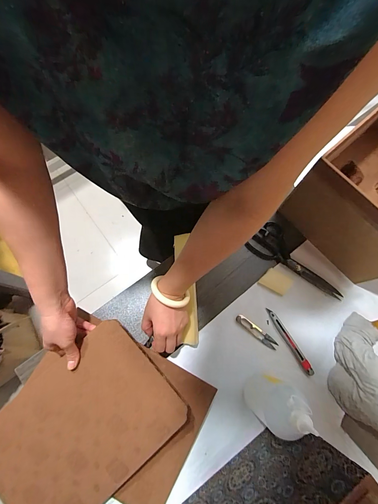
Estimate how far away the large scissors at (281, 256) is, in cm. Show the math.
Edges: (263, 226), (340, 300)
Physical size across the view: about 24.5 cm
Size in pixels = sqrt((340 - 263)^2 + (300 - 226)^2) = 107 px
Focal length: about 250 px
Depth = focal length * physical size / size in pixels = 250 * 24.5 / 107 = 57.2 cm
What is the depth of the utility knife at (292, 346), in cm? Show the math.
Edges: (267, 308), (312, 375)
Physical size across the view: about 17.1 cm
Size in pixels = sqrt((312 - 267)^2 + (375 - 308)^2) = 81 px
Depth = focal length * physical size / size in pixels = 250 * 17.1 / 81 = 52.8 cm
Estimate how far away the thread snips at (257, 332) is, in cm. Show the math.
Edges: (235, 318), (275, 348)
Physical size across the view: about 11.1 cm
Size in pixels = sqrt((275 - 235)^2 + (348 - 318)^2) = 50 px
Depth = focal length * physical size / size in pixels = 250 * 11.1 / 50 = 55.5 cm
